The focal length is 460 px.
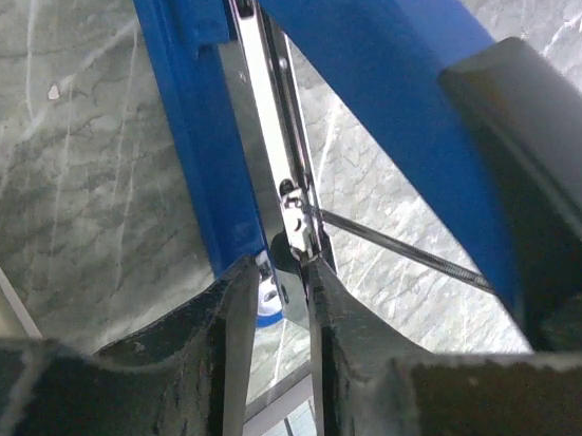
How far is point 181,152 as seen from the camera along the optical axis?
13.9cm

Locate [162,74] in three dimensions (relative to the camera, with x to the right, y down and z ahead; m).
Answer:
(-0.036, -0.041, 0.129)

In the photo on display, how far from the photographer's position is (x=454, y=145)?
0.242 feet

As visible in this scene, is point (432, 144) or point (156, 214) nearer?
point (432, 144)

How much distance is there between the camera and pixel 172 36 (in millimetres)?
123

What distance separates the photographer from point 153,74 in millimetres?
133

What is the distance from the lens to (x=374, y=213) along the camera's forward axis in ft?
0.692

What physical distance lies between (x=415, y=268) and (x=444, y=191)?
175mm

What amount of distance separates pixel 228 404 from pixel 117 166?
2.98 inches

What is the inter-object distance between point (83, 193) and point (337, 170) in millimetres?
99

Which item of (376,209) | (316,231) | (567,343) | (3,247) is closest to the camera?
(567,343)

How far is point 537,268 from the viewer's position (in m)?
0.071

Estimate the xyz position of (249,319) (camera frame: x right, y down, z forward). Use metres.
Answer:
(-0.012, 0.031, 0.139)

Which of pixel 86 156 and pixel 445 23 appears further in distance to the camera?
pixel 86 156

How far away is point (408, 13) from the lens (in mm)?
77

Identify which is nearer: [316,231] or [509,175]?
[509,175]

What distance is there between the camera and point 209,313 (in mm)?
96

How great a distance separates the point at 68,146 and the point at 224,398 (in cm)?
8.0

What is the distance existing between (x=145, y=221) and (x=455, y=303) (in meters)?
0.211

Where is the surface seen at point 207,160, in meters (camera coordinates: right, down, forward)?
(-0.025, -0.017, 0.138)

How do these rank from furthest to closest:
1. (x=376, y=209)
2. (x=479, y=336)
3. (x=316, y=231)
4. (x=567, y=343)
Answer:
(x=479, y=336) → (x=376, y=209) → (x=316, y=231) → (x=567, y=343)

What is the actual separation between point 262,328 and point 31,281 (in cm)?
8.9

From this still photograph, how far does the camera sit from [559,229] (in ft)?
0.217
